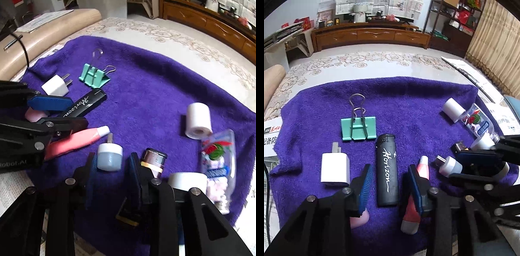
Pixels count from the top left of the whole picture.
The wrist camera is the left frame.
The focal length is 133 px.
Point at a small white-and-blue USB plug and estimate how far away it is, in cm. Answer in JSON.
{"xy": [109, 157], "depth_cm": 10.8}
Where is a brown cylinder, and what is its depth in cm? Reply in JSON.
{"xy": [153, 159], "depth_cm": 11.7}
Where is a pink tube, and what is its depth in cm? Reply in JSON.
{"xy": [80, 140], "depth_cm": 13.4}
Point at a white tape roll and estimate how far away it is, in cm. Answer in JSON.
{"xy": [188, 180], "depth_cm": 8.3}
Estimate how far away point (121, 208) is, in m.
0.101
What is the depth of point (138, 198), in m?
0.066
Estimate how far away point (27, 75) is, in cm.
17.7
